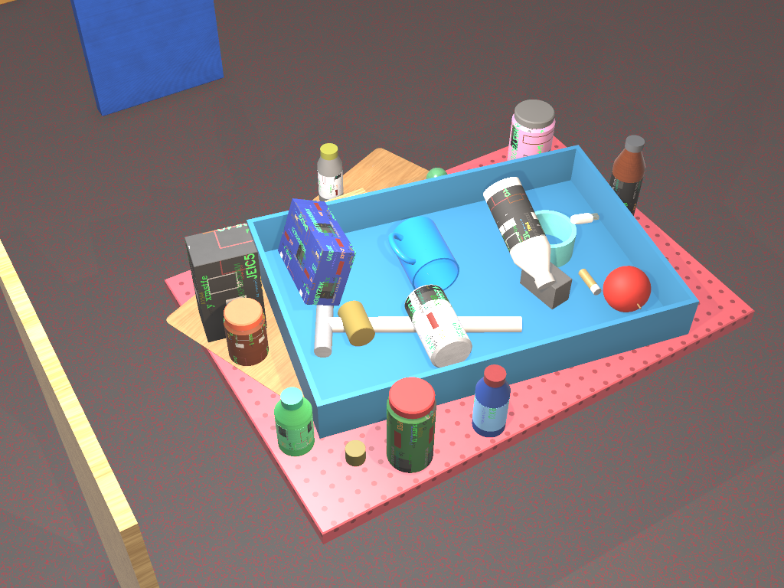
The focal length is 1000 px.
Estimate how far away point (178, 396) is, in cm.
242.9
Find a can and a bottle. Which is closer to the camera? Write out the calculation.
Can: at (438, 326), depth: about 148.4 cm
Bottle: at (628, 172), depth: about 165.0 cm
Depths: 148.4 < 165.0
Closer to the camera: can
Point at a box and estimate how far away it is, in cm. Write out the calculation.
Pixel: (223, 273)
Edges: (195, 289), (260, 276)
Span in the image = sqrt((260 - 195)^2 + (289 - 276)^2) = 66 px
Actual span: about 9.7 cm
Depth = focal length * actual span / span in the image = 1000 * 9.7 / 66 = 147.0 cm
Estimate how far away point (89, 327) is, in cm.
257.9
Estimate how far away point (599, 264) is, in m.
1.667
